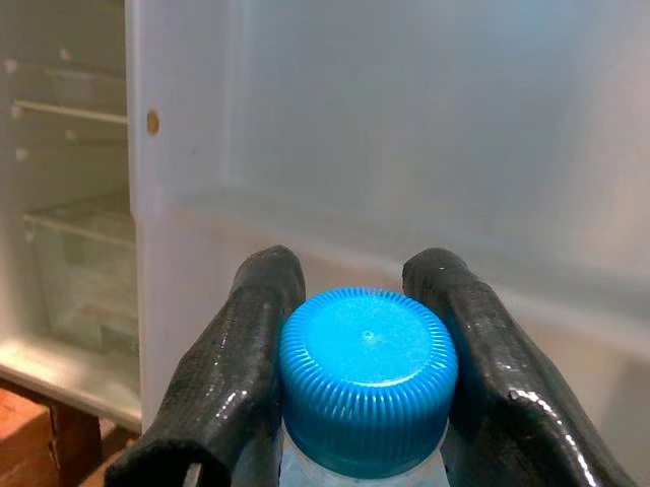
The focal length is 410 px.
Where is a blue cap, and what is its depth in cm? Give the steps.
Position in the image: (369, 364)
Edge pixels: (283, 383), (454, 383)
Apparent size = 454 - 283 = 171 px
Physical size ≈ 2.6 cm
Depth = focal length · physical size / apparent size = 410 · 2.6 / 171 = 6.2 cm
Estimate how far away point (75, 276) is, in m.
0.67
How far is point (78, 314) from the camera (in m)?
0.69
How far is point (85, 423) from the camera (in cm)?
71.1
